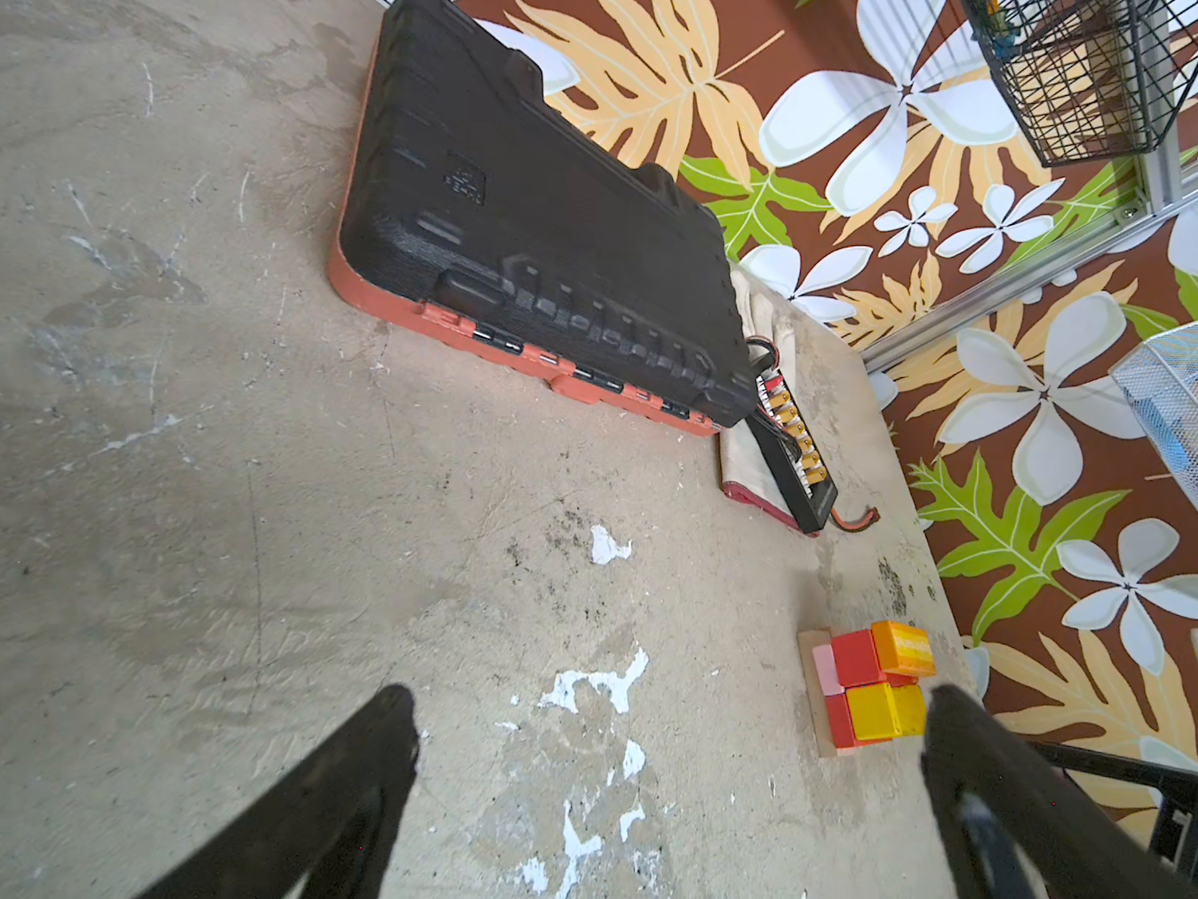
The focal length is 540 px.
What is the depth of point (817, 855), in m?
0.325
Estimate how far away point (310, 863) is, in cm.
6.8
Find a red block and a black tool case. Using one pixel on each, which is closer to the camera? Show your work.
Red block: at (857, 664), depth ≈ 35.7 cm
Black tool case: at (501, 222), depth ≈ 25.9 cm
Compare the depths: 25.9 < 35.7
Closer to the camera: black tool case
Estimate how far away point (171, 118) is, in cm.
22.5
